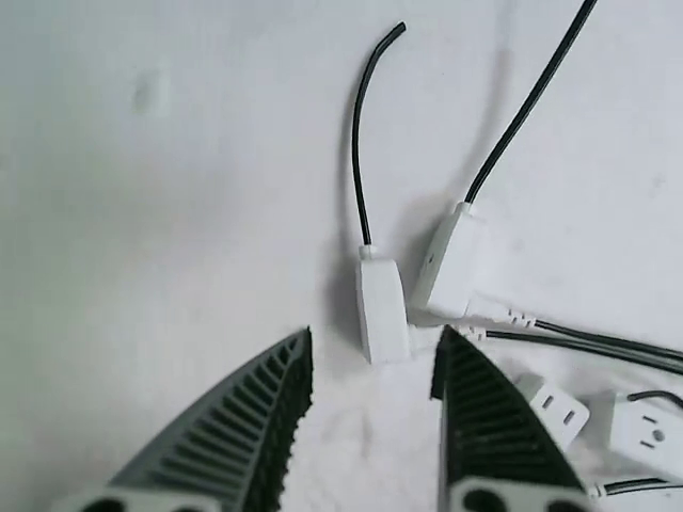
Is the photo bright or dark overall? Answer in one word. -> Bright
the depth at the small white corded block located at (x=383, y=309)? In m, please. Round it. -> 0.22 meters
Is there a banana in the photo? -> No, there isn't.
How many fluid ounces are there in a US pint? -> There are 16 US fluid ounces in a US pint.
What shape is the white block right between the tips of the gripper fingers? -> It is a long, narrow rectangular block.
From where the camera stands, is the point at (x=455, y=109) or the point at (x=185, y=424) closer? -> The point at (x=185, y=424)
